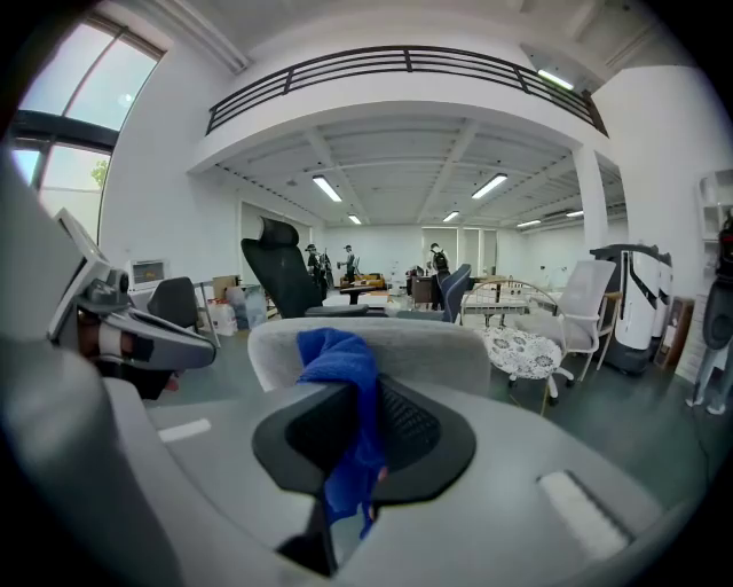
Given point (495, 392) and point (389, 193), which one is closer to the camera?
point (495, 392)

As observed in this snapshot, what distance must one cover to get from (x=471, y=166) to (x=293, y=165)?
3.109 metres

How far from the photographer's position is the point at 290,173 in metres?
2.738

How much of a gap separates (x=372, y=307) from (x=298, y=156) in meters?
2.671

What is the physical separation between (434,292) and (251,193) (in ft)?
14.939

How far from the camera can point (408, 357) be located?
4.55 inches

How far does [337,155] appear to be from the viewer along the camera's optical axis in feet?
7.528

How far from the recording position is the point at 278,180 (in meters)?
2.930

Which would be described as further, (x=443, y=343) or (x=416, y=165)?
(x=416, y=165)

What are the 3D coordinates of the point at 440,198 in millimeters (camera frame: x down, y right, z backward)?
(-2450, 1881, -4093)

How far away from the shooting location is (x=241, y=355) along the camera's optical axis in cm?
146.2

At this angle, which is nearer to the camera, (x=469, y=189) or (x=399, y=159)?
(x=399, y=159)

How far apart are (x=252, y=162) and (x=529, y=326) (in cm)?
397.6

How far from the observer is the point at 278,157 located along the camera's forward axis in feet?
7.120

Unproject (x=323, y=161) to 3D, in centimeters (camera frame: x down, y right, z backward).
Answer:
(-198.3, -69.9, -223.0)

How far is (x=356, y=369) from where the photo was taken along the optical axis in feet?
0.310

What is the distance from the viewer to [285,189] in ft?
11.154

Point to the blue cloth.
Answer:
[367, 404]
